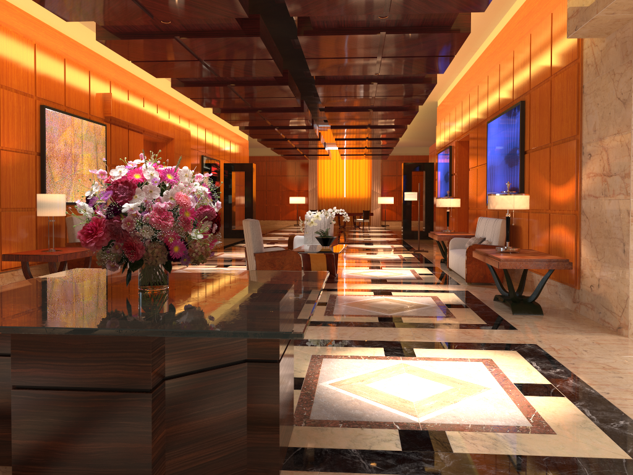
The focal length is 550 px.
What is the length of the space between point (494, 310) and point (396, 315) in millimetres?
1152

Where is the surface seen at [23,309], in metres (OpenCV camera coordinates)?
(-1.13, 0.36, 2.11)

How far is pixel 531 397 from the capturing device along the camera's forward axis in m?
3.28

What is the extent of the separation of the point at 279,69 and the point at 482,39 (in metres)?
4.01

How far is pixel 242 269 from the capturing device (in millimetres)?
9633

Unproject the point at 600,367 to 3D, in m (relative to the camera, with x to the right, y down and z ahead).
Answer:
(2.01, 1.08, 3.88)

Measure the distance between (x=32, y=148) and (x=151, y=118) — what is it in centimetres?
429

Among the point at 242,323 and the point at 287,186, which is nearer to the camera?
the point at 242,323

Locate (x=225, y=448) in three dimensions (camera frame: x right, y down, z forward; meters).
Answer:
(-0.37, 0.96, 2.25)

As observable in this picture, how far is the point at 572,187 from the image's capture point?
5.87 metres

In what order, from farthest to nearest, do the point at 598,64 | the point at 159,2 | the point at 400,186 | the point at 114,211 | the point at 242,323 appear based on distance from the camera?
the point at 400,186 > the point at 159,2 > the point at 598,64 > the point at 114,211 > the point at 242,323

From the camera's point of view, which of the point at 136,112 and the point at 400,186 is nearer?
the point at 136,112

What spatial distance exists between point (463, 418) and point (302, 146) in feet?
58.2

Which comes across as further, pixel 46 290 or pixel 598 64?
pixel 598 64

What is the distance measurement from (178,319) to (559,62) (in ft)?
19.1

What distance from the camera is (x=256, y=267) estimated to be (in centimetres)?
642

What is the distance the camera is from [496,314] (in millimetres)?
5736

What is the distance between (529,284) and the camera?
24.5ft

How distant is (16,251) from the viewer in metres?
7.44

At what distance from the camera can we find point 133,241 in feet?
7.81

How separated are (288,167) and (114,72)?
1938 centimetres

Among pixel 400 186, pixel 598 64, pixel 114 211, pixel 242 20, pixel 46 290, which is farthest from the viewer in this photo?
pixel 400 186

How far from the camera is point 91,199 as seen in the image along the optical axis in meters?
2.47
